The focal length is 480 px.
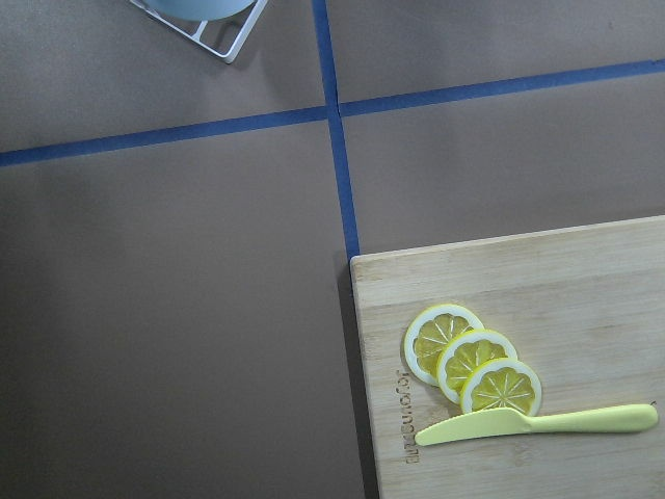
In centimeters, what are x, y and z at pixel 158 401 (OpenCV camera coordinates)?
(-13.2, 11.4, 36.5)

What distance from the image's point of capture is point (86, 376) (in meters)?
0.36

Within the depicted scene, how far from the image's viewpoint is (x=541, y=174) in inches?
14.09

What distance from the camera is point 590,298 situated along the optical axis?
34.6 centimetres

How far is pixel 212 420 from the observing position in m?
0.37

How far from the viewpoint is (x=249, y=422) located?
36.6cm

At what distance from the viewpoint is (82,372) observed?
0.36m

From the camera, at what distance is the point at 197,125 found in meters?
0.35

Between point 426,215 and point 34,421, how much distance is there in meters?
0.34

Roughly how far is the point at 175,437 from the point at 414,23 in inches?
14.02

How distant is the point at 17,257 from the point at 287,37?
0.26 m

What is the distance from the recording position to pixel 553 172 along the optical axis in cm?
35.8

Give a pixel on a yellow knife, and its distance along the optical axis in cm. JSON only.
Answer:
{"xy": [534, 423], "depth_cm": 34.5}

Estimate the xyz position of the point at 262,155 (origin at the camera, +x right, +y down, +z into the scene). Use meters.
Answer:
(-0.052, -0.071, 0.356)
